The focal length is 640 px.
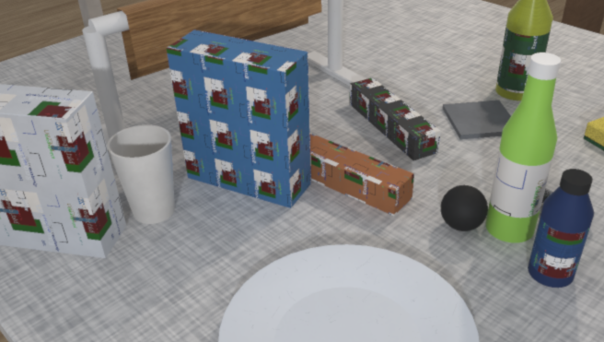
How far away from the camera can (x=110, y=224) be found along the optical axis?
2.570ft

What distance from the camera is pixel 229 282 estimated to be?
73.9 centimetres

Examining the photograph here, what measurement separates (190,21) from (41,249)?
14.63 inches

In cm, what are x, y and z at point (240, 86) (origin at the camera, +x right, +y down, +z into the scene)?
(-7.4, -10.2, 77.3)

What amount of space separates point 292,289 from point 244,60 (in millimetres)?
274

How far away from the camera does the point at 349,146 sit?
3.172ft

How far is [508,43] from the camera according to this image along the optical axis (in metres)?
1.03

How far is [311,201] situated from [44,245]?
34.0 cm

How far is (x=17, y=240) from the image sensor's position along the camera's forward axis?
791mm

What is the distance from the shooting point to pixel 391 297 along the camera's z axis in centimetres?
70.6

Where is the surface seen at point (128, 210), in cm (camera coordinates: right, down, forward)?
(-23.1, 5.3, 85.4)

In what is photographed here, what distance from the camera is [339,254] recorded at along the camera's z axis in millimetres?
749

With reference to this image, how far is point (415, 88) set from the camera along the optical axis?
3.646 ft

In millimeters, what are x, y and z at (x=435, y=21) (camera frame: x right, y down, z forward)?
(282, -314, 1347)

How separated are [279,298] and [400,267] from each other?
143 millimetres

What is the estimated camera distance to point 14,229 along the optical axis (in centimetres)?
78.1

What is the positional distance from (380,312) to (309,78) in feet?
1.85
